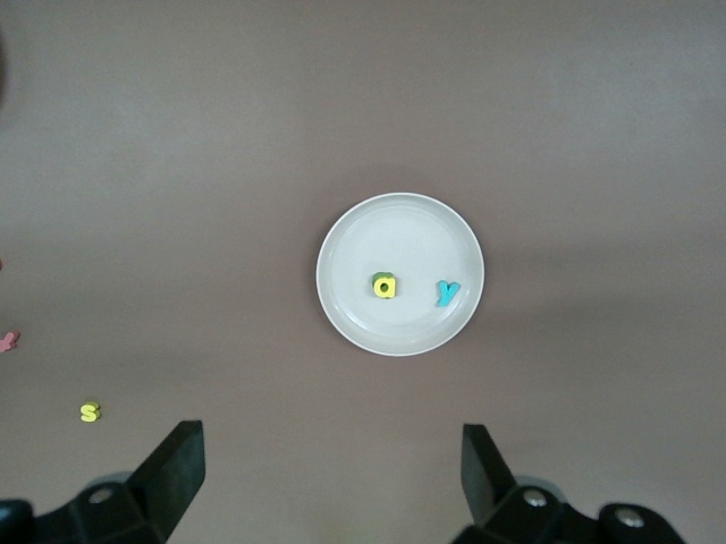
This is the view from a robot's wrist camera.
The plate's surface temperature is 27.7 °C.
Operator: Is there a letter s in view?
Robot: Yes, there is.
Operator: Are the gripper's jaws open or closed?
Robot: The gripper's jaws are wide open.
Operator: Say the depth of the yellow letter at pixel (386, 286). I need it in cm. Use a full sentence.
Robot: The yellow letter at pixel (386, 286) appears at a camera distance of 53.3 cm.
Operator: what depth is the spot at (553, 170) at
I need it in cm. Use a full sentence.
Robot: The distance from the camera to the spot at (553, 170) comes out to 51.7 cm.
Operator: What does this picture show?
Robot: A robot gripper is above a plain surface with a round white plate holding two small colourful letters, and a few more small pieces lie off to the left.
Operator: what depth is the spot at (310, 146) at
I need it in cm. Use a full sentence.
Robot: The camera is separated from the spot at (310, 146) by 50.9 cm.
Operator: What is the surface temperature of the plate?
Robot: The plate's surface temperature is 27.7 °C.
